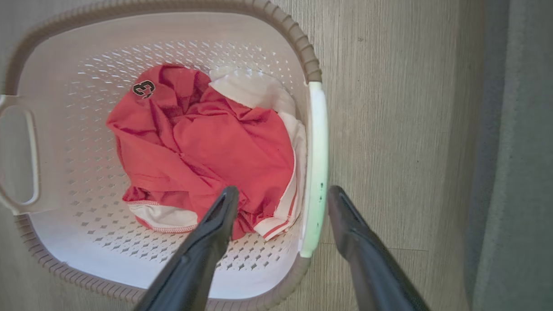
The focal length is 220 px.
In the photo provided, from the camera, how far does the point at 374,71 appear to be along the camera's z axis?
0.278 m

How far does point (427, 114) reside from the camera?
0.874 ft

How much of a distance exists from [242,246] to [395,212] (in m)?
0.194

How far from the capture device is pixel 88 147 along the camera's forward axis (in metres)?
0.273

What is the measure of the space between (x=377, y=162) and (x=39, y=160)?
0.382m

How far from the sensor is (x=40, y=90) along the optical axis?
221 mm

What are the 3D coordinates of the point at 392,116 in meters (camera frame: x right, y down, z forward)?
(0.145, -0.049, 0.275)

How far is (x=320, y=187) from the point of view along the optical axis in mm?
142

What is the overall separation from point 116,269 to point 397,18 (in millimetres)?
442

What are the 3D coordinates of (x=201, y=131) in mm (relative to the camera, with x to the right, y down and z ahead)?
(-87, -27, 261)

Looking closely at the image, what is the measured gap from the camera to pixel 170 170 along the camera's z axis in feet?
0.800

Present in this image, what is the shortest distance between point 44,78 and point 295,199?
0.285 m

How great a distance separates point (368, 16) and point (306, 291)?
14.81 inches

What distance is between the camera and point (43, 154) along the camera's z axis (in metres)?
0.234

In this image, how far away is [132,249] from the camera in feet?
0.868

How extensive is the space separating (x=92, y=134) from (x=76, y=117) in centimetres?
2.6

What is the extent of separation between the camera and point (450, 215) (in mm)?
263

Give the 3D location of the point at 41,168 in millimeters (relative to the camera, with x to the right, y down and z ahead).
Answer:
(-252, 14, 235)
